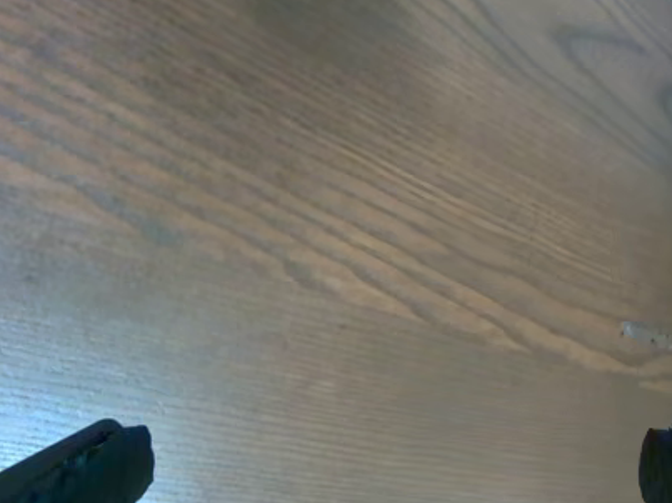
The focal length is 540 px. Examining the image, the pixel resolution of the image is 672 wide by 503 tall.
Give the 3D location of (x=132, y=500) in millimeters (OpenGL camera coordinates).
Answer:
(-36, -44, -99)

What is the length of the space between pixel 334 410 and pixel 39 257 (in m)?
0.18

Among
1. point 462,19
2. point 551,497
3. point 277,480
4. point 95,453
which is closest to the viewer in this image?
point 95,453

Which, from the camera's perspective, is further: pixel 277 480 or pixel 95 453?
pixel 277 480

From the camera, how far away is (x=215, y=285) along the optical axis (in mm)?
309

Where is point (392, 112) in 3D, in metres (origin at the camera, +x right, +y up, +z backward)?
(0.037, 0.090, -0.351)

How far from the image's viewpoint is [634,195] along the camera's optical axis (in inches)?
17.77

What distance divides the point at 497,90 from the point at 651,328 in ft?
0.88

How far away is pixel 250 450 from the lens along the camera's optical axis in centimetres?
31.9

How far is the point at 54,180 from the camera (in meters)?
0.28

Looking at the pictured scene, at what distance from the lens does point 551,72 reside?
1.333 feet

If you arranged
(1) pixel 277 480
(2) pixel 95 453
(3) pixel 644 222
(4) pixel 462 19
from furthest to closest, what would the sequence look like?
(3) pixel 644 222, (4) pixel 462 19, (1) pixel 277 480, (2) pixel 95 453

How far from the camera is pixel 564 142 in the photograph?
41.4 centimetres

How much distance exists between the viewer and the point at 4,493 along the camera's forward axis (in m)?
0.07

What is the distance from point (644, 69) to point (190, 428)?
18.16 inches

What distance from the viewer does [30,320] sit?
0.900 feet

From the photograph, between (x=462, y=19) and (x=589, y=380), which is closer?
(x=462, y=19)

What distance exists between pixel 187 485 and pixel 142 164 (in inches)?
6.89

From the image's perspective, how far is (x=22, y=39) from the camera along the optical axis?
0.889 feet

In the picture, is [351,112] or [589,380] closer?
[351,112]

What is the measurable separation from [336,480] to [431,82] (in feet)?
0.88

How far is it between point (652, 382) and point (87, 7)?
0.51m

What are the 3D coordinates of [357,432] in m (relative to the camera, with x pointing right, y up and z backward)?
(0.015, -0.116, -0.346)
